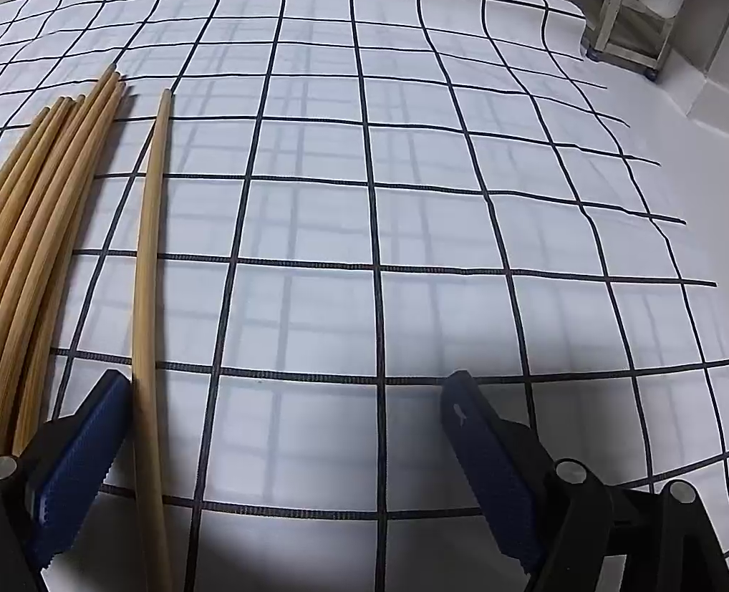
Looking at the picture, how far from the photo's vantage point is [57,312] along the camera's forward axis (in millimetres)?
119

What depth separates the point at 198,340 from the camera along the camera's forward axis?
4.86 inches

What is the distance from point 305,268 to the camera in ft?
0.466

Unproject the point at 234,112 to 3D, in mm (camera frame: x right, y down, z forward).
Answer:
(-57, -84, 182)

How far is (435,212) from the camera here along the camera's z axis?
162mm

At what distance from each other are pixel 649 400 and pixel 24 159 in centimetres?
26.9

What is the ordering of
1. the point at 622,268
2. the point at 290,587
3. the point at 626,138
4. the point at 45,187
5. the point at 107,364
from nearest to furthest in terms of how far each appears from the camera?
the point at 290,587 < the point at 107,364 < the point at 45,187 < the point at 622,268 < the point at 626,138

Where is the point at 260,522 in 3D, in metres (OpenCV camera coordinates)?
(-0.024, 0.058, 0.100)

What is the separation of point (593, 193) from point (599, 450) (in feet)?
0.384

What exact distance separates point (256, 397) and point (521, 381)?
0.080 meters

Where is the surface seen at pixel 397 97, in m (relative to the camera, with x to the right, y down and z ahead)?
(0.019, -0.096, 0.201)

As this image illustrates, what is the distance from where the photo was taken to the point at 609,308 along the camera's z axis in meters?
0.151

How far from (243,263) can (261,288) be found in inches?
0.46

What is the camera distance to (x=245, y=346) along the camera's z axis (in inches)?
4.92

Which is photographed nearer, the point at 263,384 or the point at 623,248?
the point at 263,384

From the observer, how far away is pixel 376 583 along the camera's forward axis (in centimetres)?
9.5

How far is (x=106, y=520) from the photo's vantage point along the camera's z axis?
91 mm

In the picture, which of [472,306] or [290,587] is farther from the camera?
[472,306]

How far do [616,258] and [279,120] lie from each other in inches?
6.20

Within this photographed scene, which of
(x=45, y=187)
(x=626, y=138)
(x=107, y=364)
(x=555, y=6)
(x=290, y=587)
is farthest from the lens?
(x=555, y=6)

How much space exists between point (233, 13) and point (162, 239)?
0.644 feet

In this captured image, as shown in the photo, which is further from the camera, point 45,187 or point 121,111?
point 121,111

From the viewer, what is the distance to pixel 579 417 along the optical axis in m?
0.127
